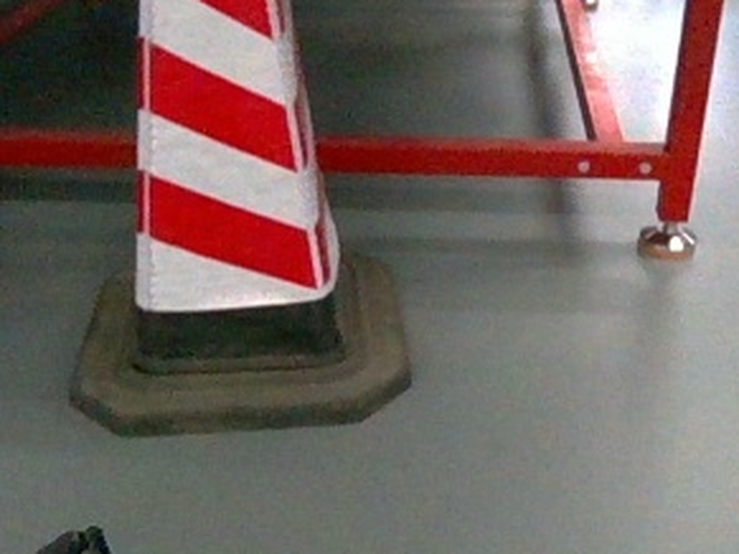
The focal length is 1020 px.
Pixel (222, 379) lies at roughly 110 cm from the camera.
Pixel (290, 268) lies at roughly 108 cm from the camera.
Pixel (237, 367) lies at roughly 111 cm from the camera.
